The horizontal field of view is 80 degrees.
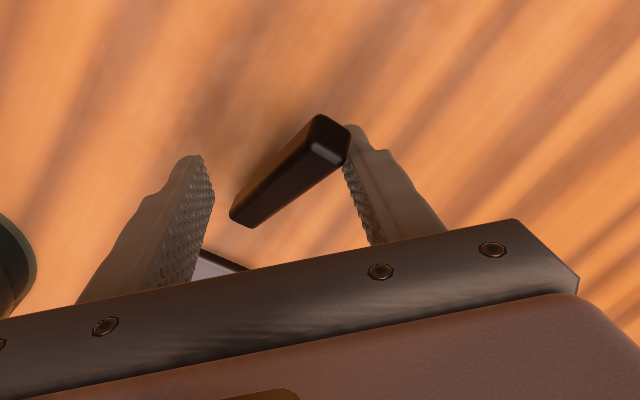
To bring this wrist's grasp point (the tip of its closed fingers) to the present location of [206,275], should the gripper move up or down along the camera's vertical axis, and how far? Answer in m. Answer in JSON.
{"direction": "down", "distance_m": 0.064}

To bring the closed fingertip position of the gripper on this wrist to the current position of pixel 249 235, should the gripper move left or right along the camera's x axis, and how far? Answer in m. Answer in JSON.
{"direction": "left", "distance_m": 0.021}

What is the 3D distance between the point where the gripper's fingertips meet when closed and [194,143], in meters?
0.05

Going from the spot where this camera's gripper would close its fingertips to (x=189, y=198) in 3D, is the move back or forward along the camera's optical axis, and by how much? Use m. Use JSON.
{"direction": "back", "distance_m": 0.034}

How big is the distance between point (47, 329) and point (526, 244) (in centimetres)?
8.9

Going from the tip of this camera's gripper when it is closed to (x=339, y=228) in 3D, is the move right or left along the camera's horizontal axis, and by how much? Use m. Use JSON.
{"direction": "right", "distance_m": 0.034}

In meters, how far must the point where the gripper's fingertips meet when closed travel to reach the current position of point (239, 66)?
0.05

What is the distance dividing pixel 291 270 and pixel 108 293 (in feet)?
0.17

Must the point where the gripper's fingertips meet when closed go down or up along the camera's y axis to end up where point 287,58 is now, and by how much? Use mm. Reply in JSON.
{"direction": "up", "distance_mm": 52}

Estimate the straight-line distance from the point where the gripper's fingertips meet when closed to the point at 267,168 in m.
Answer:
0.01

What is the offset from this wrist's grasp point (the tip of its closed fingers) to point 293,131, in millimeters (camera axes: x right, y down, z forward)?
(8, -19, 23)

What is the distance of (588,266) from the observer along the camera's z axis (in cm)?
27.7

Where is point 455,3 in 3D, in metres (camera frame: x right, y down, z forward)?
(0.065, -0.094, 0.184)

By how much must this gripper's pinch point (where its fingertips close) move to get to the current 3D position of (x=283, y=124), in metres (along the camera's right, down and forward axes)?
(0.002, -0.023, 0.020)

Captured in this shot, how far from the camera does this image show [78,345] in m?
0.07

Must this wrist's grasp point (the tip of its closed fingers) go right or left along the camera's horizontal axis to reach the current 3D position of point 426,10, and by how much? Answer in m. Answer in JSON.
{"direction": "right", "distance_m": 0.073}

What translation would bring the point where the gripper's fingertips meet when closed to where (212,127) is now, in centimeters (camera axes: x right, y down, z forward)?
(-3.4, -2.1, 1.7)

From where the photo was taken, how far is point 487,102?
209 millimetres

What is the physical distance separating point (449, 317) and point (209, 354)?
0.123 feet

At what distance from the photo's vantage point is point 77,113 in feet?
0.63
